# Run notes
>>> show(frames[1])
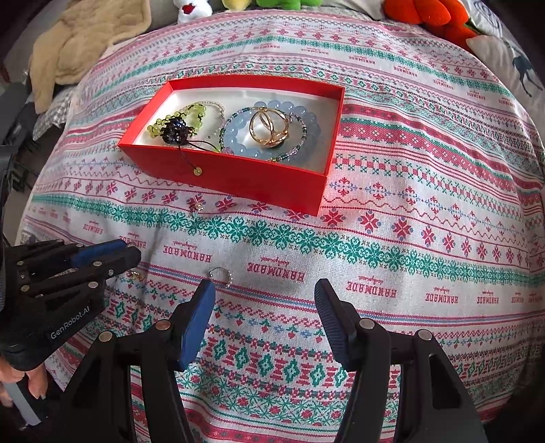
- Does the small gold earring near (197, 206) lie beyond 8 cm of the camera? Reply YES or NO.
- YES
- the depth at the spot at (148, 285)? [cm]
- 17.7 cm
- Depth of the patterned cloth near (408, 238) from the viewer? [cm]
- 15.5 cm
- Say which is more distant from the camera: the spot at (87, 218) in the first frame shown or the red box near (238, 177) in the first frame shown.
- the spot at (87, 218) in the first frame shown
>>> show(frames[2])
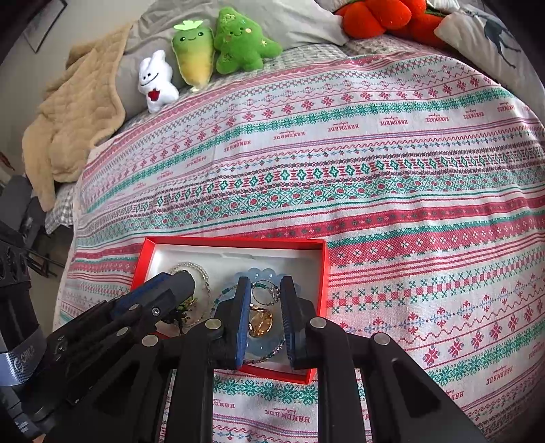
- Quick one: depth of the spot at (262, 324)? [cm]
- 15.4 cm
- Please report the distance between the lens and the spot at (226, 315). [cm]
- 8.9 cm
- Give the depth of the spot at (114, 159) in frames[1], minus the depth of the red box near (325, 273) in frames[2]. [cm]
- 6.8 cm
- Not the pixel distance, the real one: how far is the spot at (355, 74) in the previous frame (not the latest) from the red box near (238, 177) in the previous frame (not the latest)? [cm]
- 26.3 cm
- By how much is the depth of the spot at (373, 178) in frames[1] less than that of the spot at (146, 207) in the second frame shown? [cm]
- 14.1 cm
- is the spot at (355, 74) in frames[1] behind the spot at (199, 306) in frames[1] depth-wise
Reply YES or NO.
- YES
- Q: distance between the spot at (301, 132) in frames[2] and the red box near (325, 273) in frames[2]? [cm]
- 22.0 cm
